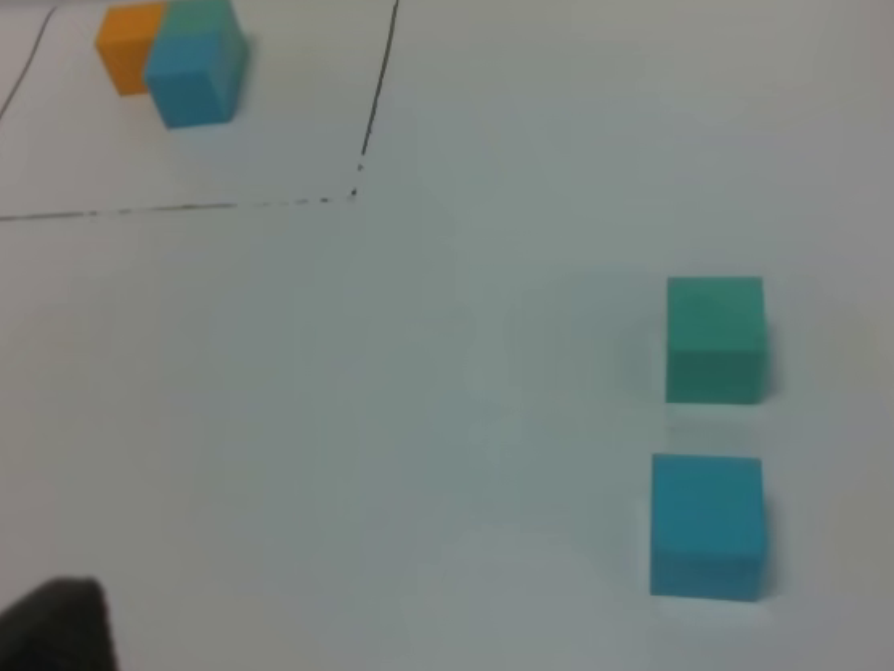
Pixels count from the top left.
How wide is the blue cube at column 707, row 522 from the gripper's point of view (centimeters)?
4
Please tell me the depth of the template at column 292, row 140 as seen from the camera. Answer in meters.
0.59
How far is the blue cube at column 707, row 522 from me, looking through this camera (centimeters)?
36
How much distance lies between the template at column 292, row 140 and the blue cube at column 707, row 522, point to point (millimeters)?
358
